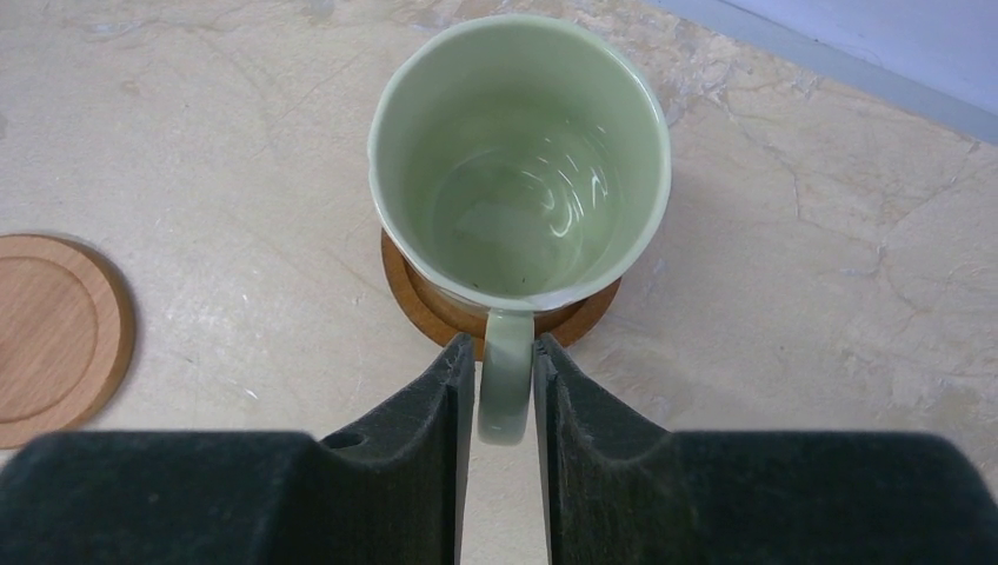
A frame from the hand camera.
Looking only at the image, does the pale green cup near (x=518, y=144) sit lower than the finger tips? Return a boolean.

False

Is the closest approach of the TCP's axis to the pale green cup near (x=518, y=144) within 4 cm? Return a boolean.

True

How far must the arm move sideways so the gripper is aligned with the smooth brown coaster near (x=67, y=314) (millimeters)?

Left by 186 mm

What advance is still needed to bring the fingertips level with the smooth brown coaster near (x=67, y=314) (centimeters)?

About 4.5 cm

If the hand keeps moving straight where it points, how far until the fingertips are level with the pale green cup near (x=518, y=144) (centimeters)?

About 7.3 cm

